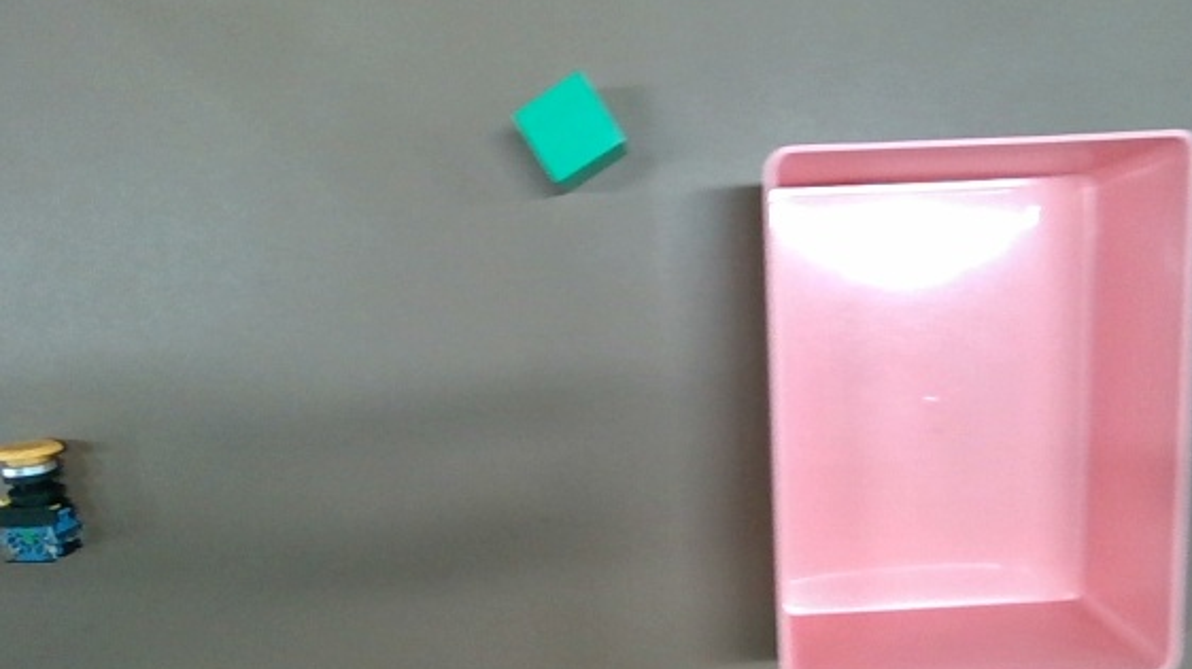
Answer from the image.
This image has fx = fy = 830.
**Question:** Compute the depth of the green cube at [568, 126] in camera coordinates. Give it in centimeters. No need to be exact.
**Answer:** About 49 centimeters

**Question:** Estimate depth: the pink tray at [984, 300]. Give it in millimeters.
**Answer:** About 556 millimeters

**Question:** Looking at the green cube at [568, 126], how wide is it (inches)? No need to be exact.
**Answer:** About 2 inches

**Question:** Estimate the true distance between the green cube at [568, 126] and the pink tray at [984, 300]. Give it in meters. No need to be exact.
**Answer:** About 0.30 meters

